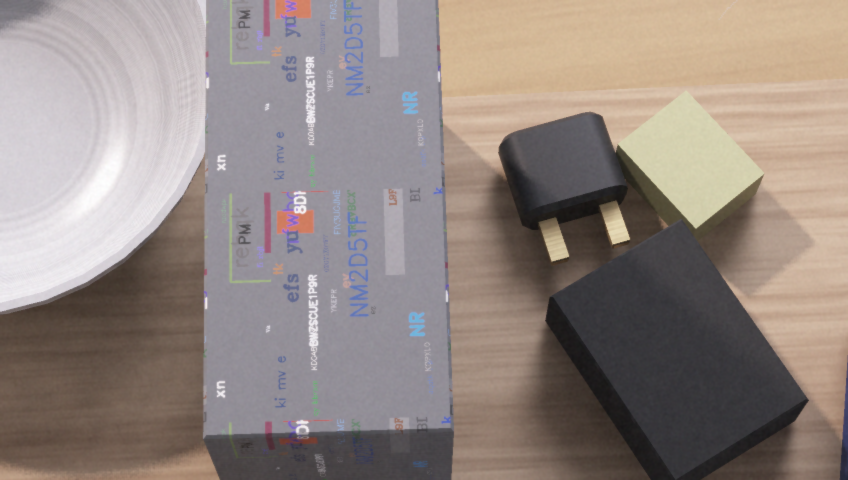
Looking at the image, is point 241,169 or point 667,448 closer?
point 241,169

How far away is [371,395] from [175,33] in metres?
0.27

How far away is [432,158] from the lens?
0.51 meters

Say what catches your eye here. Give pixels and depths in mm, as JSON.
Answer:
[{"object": "box", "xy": [674, 357], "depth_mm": 674}, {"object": "charger", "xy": [565, 178], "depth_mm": 704}]

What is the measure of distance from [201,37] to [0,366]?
0.434 ft

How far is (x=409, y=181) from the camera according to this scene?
50.5cm

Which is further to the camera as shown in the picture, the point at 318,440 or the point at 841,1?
the point at 841,1

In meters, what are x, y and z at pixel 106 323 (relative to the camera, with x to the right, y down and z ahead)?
(-0.110, 0.029, 0.707)

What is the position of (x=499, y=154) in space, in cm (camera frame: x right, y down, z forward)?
(2.6, -3.0, 71.9)

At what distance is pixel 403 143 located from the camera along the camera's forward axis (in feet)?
1.67

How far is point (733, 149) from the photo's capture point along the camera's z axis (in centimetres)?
70.8

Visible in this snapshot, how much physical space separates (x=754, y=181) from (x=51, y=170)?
0.805ft

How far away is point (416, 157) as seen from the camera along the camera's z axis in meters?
0.51

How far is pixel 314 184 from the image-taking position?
1.655 ft

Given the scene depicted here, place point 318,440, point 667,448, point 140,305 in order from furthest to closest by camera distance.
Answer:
1. point 140,305
2. point 667,448
3. point 318,440

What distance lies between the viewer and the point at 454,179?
2.380 ft

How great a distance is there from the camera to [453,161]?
72.8 cm

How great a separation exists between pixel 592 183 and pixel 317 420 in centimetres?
24.3
